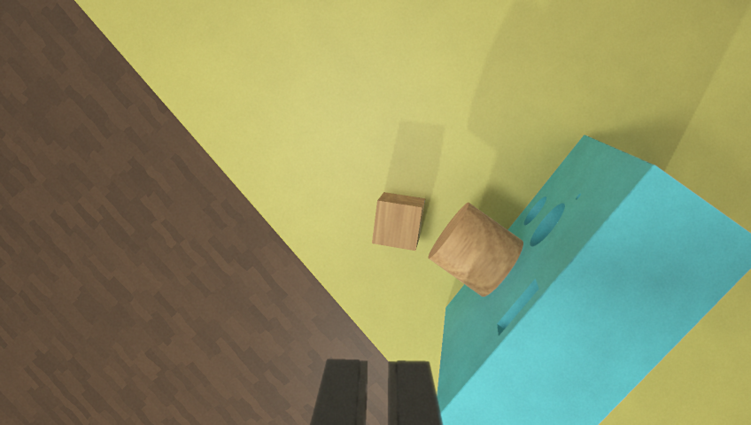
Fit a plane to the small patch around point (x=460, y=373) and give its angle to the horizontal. 90°
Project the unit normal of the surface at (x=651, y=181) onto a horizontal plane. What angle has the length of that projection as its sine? 0°
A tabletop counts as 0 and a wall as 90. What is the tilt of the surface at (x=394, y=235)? 0°
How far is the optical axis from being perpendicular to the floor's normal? 74°
